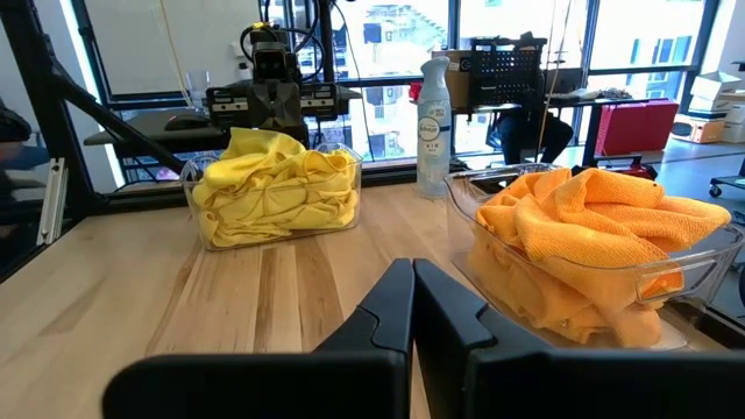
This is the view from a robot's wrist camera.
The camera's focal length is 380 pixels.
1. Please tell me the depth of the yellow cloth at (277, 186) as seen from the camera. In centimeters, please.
50.6
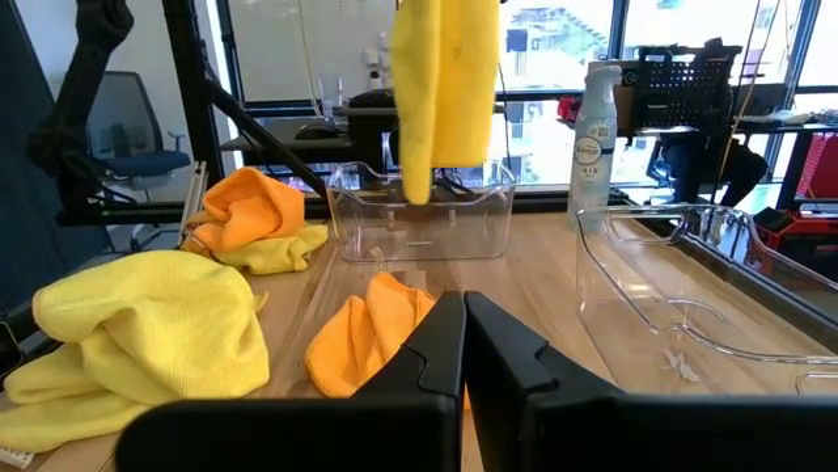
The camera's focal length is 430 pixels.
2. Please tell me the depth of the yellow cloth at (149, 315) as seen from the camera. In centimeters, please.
33.7
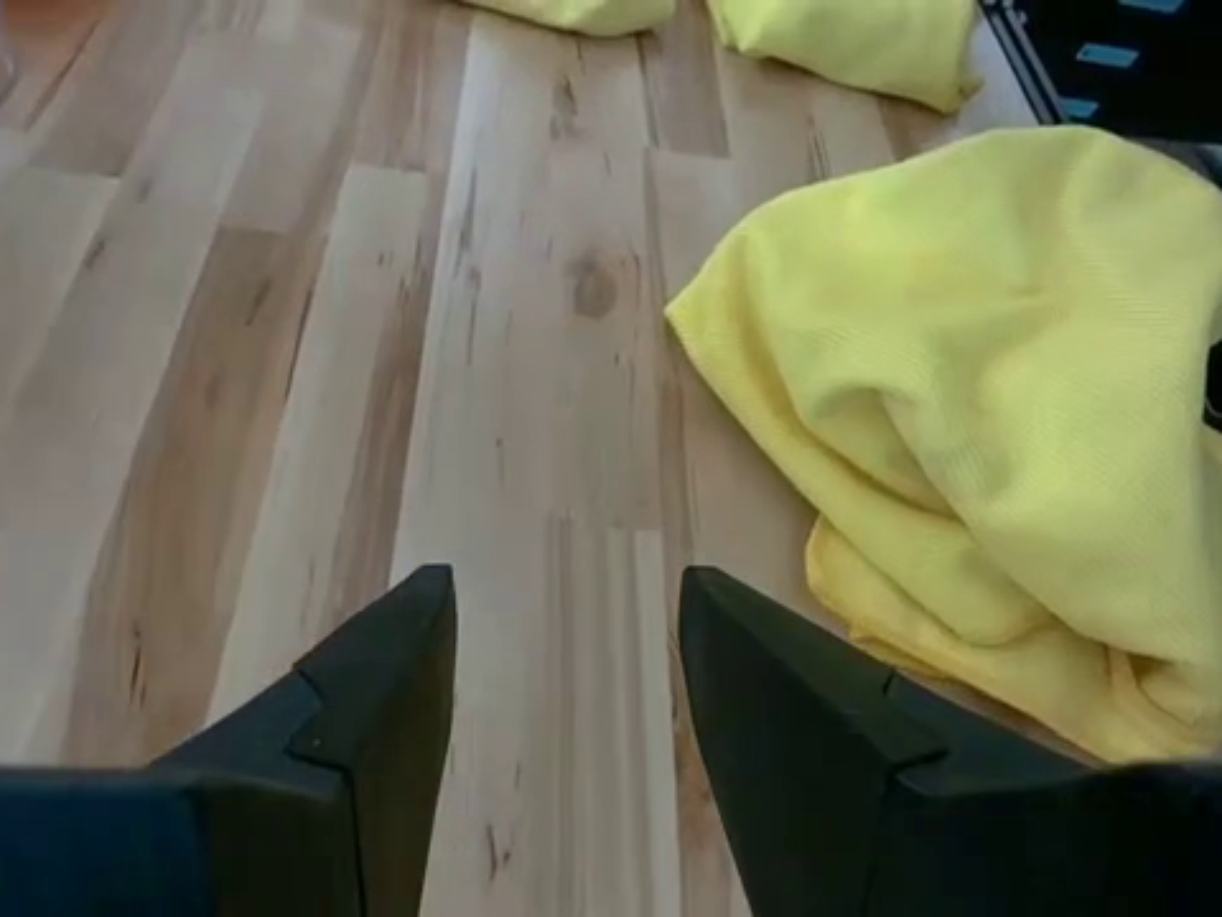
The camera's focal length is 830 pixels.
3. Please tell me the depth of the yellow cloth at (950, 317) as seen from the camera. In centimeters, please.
25.5
